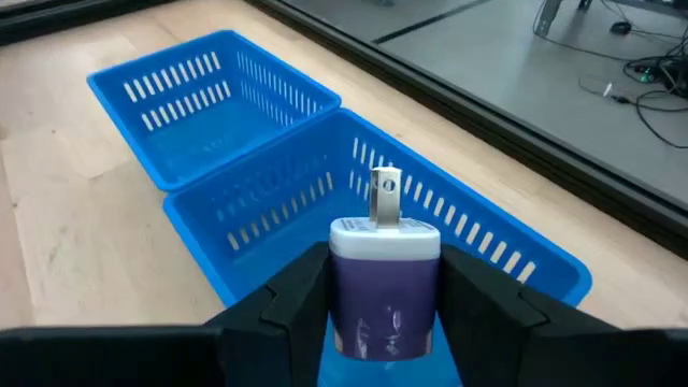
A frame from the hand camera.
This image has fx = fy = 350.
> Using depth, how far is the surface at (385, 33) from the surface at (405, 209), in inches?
93.1 in.
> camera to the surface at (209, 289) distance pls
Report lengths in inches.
7.6 in.
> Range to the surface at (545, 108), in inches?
67.2 in.
